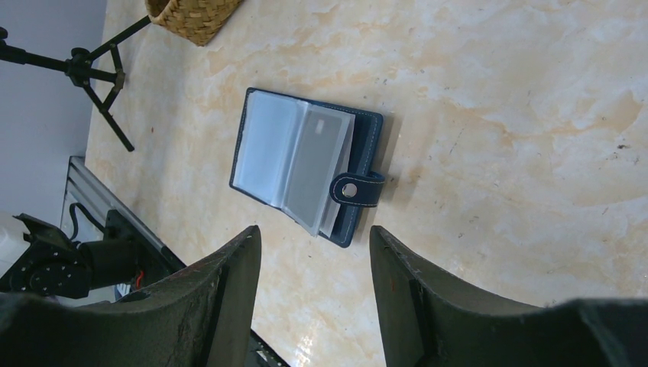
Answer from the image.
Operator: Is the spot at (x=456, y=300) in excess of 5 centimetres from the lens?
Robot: Yes.
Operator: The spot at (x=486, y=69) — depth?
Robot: 20.7 centimetres.
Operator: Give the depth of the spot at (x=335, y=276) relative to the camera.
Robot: 27.7 centimetres.
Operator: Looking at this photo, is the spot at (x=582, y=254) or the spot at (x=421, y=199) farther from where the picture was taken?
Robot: The spot at (x=421, y=199).
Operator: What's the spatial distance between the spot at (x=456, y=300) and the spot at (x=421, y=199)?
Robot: 16.7 centimetres.
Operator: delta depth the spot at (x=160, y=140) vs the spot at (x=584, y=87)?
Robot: 26.1 centimetres.
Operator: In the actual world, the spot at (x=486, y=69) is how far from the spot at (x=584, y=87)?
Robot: 5.3 centimetres.
